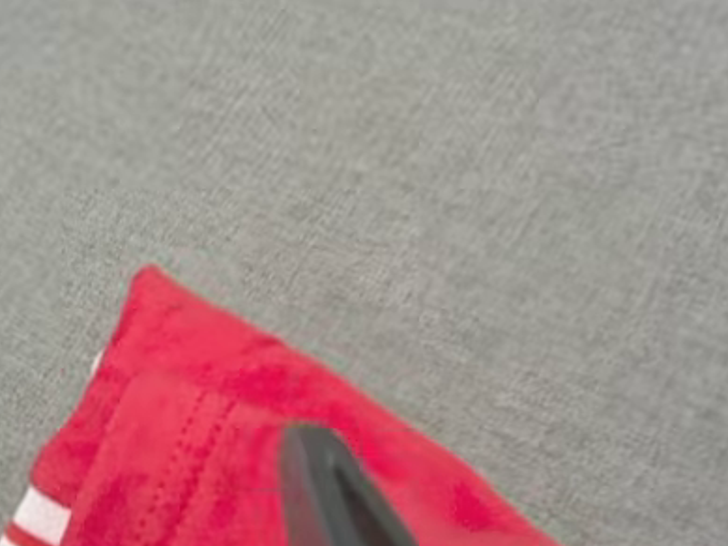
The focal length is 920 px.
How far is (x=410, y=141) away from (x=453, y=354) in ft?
0.182

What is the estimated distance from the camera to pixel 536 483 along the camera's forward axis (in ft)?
0.615

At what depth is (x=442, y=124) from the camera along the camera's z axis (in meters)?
0.234

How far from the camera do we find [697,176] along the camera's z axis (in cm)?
22.2

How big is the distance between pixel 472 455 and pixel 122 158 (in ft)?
0.372

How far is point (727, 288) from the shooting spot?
0.682 feet

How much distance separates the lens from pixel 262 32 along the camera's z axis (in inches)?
10.02

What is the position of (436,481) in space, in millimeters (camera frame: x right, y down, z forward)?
(12, 35, 162)

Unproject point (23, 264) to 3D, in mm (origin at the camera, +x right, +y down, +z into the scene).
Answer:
(-83, -3, 222)

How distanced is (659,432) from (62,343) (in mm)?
123

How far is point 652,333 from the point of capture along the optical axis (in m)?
0.203

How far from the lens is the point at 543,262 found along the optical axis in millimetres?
212

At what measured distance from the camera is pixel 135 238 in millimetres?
223

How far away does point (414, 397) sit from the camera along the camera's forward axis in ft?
0.649

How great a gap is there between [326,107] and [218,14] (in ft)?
0.156

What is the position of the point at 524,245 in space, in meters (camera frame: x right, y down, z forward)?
(0.031, -0.005, 0.215)
